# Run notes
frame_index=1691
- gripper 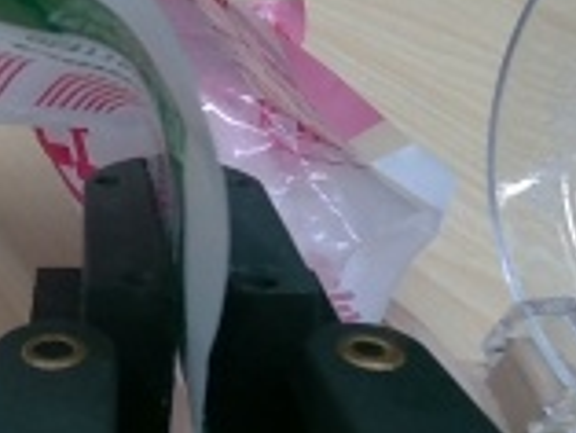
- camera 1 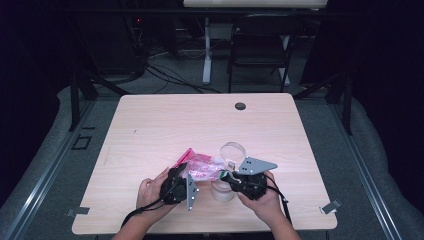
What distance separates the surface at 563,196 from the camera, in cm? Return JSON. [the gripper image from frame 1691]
{"result_cm": 14.3}
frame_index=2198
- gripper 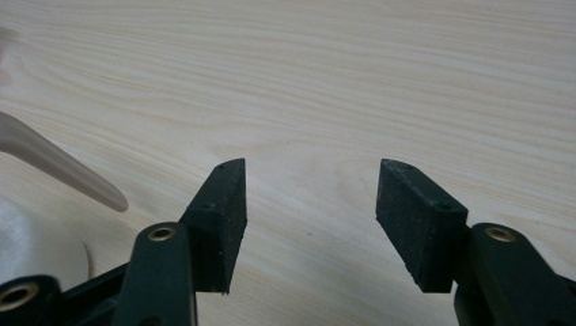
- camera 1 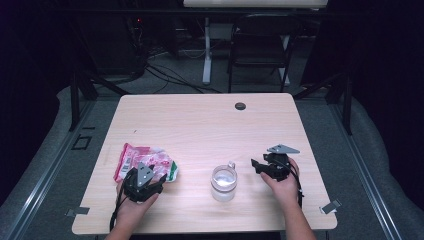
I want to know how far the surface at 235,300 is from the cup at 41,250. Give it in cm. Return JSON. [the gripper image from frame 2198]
{"result_cm": 10.1}
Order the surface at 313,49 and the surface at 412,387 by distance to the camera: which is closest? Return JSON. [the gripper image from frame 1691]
{"result": "surface at 412,387"}
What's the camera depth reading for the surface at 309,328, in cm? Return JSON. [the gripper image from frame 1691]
{"result_cm": 8.0}
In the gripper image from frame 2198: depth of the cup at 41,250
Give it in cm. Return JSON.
{"result_cm": 14.5}
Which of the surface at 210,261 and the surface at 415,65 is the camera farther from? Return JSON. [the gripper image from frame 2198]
{"result": "surface at 415,65"}
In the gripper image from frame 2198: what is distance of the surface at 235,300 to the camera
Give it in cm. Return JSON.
{"result_cm": 13.2}
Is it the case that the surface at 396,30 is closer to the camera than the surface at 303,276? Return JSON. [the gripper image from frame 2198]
{"result": false}
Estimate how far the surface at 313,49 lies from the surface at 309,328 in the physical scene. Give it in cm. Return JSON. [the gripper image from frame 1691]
{"result_cm": 29.2}
